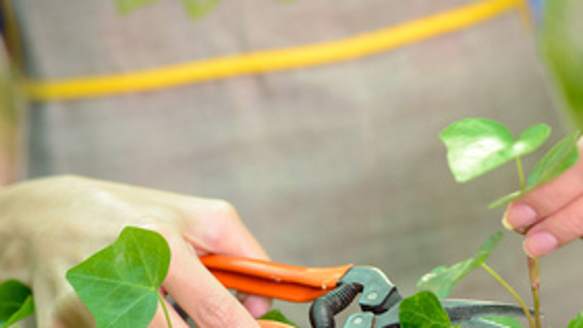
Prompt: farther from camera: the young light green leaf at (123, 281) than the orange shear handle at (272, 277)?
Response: Nope.

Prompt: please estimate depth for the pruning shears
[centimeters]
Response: 65.7 centimeters.

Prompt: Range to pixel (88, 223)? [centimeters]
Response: 66.3 centimeters.

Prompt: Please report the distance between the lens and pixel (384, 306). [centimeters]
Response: 65.1 centimeters.

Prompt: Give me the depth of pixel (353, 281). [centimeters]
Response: 66.2 centimeters.

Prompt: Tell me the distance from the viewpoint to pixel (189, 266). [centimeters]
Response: 61.1 centimeters.

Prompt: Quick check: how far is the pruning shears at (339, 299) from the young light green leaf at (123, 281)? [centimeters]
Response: 13.7 centimeters.

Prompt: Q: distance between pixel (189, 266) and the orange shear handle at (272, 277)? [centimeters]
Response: 6.9 centimeters.

